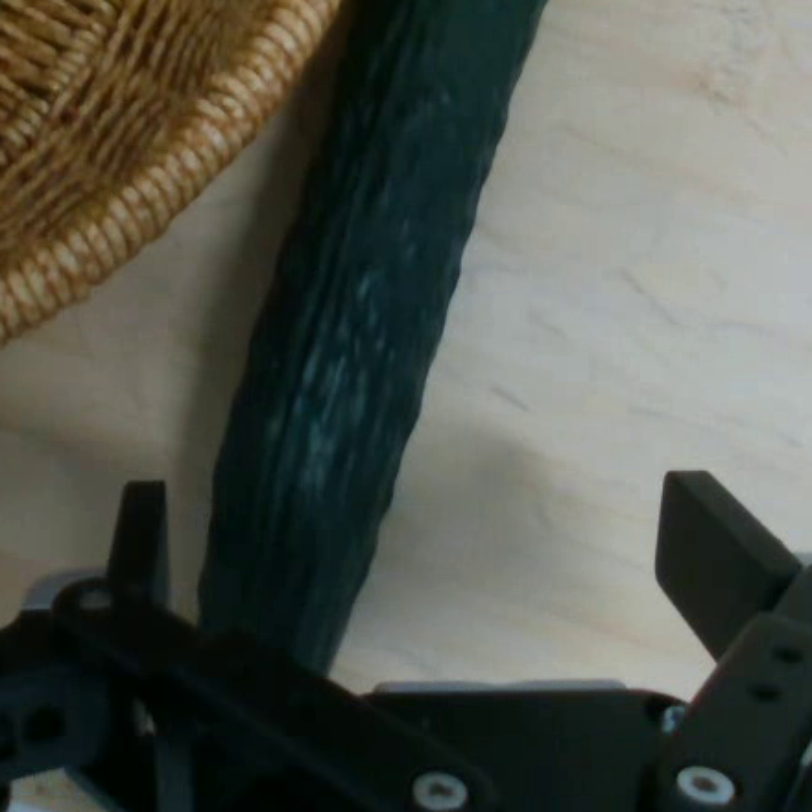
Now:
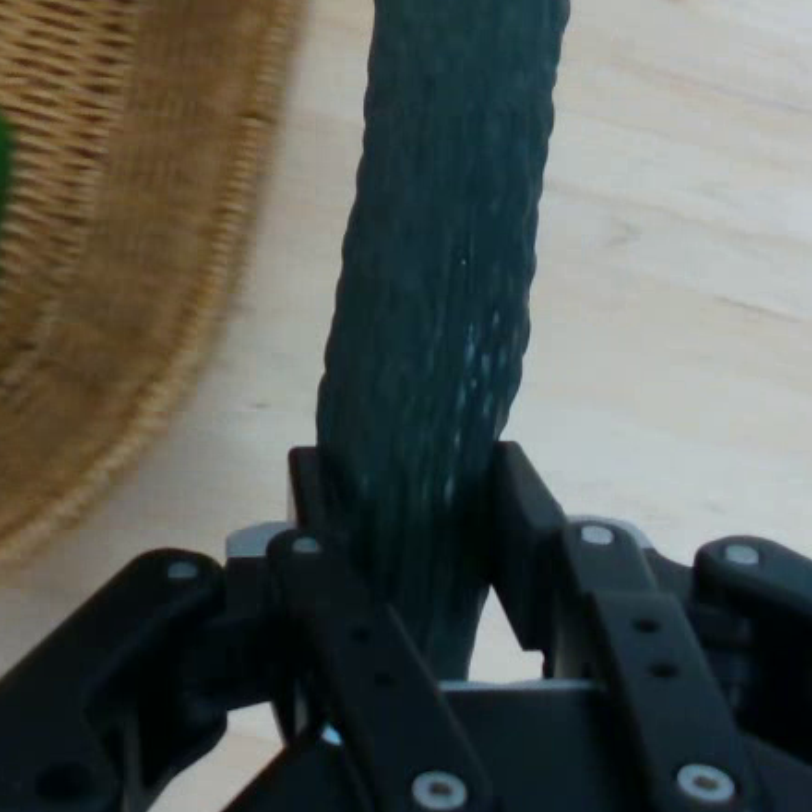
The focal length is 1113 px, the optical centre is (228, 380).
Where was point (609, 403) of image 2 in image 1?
out of view
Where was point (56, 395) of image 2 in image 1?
[77, 158]
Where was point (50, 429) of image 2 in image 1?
[65, 200]
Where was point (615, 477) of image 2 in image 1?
out of view
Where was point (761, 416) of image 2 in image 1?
out of view
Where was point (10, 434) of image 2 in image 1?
[8, 208]
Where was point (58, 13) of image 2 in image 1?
out of view
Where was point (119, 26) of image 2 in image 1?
out of view
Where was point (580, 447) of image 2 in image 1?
out of view
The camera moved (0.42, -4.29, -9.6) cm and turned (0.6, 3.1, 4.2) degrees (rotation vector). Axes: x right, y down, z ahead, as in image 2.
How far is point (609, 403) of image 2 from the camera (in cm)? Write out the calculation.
In image 1: out of view, so can't triangulate
Estimated depth ~ 34.3 cm
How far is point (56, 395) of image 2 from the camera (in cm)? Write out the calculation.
In image 1: (77, 158)
Lens distortion: small
Corrected for the turn = (77, 158) rotated by (-0.6, -3.1, -4.2) degrees = (0, 182)
Disparity in y = 182 - 395 = -213 px
Pixels from centre = 182 - 380 = -198 px
Depth = (focal length * move down - pixels from centre * move ahead) / disparity = (1113 * (-4.29) - (-198) * (-9.6)) / (-213) = (-4774.77 - 1900.8) / (-213) = -6675.57 / (-213) = 31.3 cm
